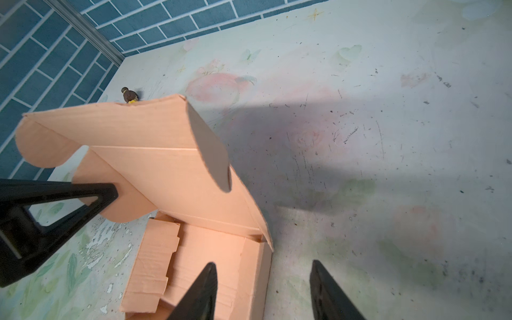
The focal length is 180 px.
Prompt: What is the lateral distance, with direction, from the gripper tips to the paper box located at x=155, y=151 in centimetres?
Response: left: 7.1 cm

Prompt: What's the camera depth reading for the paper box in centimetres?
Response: 12.4 cm

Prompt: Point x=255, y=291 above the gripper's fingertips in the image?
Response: no

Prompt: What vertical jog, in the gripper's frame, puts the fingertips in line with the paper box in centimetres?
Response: up: 4.1 cm

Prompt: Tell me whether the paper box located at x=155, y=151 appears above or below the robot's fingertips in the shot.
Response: above

